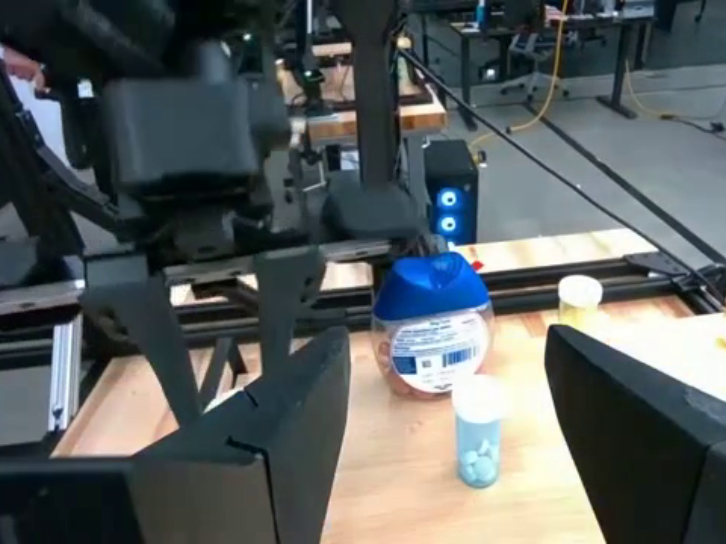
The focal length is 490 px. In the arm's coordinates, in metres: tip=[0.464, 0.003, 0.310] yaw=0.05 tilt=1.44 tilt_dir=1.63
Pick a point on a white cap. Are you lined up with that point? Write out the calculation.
White cap: at (578, 287)
Spot straight below the gripper: below the image
Error right in the image ≈ 0.087 m
Error up in the image ≈ 0.182 m
Image right, in the arm's axes = (cos(yaw), sin(yaw)) = (cos(0.05), sin(0.05)) = (0.999, 0.050)
Image up, in the arm's axes = (-sin(yaw), cos(yaw)) = (-0.050, 0.999)
Move = error right * image right + error up * image up = 0.087 * (0.999, 0.050) + 0.182 * (-0.050, 0.999) = (0.078, 0.186) m
Goal = tip + move = (0.464, 0.003) + (0.078, 0.186) = (0.542, 0.189) m
Distance to move = sqrt(0.078^2 + 0.186^2) = 0.202 m
Lined up (within 0.02 m)? 0.202 >= 0.02, so no
